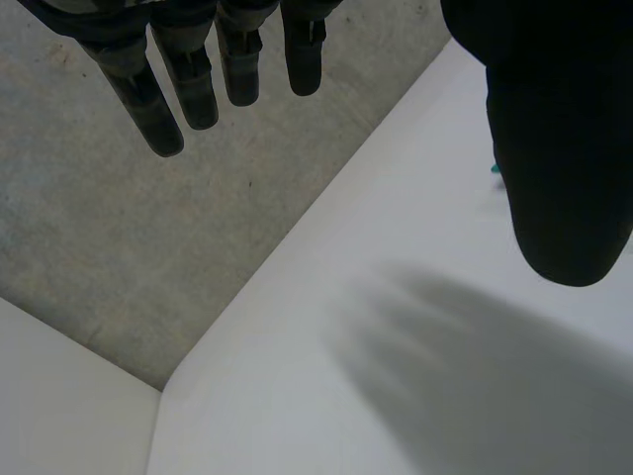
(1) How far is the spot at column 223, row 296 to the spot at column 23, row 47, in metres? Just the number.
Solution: 0.446
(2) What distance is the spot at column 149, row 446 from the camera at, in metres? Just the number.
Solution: 0.500
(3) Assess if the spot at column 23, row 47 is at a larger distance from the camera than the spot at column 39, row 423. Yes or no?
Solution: yes
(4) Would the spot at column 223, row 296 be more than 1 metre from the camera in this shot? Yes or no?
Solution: no
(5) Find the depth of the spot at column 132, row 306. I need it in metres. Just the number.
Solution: 0.615
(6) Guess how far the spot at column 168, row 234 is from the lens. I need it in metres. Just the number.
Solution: 0.612
